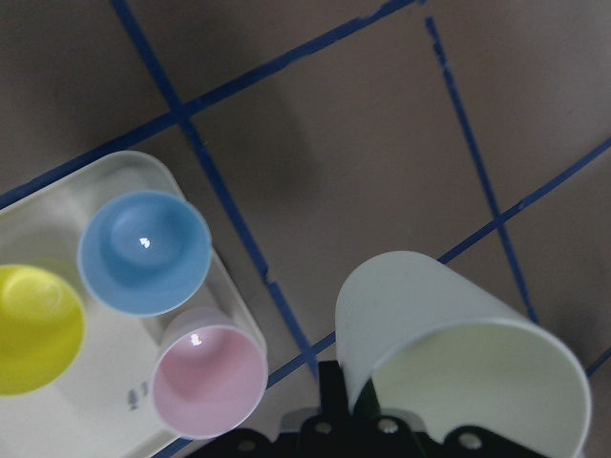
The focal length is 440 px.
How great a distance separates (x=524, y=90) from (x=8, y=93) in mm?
469

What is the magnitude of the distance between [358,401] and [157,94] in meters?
0.30

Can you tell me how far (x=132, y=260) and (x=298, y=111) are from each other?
0.18 m

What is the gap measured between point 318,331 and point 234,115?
20.9 centimetres

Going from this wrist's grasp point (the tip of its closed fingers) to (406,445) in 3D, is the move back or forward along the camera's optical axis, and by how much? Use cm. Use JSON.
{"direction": "back", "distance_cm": 5.4}

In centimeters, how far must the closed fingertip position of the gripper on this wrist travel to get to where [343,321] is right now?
2.5

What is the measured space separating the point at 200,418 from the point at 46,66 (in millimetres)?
272

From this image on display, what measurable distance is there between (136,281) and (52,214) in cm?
8.3

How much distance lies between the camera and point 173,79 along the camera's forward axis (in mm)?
346

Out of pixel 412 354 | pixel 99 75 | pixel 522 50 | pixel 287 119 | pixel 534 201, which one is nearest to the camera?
pixel 412 354

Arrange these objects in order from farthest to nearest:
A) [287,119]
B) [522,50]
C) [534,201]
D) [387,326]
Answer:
[534,201] → [522,50] → [287,119] → [387,326]

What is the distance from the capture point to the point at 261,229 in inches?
15.17

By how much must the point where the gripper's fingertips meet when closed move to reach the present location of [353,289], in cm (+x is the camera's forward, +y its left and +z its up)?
(2.0, -0.6, 3.4)

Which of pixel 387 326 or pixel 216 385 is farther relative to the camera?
pixel 216 385

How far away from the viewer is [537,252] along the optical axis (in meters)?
0.50

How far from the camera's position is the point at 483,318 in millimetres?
127

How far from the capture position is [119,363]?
35.2cm

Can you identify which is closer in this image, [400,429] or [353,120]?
[400,429]

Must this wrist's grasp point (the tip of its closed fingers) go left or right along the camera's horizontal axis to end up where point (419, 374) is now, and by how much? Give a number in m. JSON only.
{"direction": "right", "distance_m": 0.034}

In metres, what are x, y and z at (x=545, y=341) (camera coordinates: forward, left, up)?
(0.147, -0.079, -0.037)

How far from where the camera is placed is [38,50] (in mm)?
313

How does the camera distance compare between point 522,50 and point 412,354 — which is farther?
point 522,50

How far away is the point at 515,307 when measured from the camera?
1.635 ft

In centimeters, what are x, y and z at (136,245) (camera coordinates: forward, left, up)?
(33.0, 12.7, -1.1)

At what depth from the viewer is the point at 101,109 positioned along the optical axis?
33.1 centimetres

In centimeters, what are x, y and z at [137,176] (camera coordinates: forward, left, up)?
(34.0, 13.1, 4.1)

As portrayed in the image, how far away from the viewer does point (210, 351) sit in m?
0.36
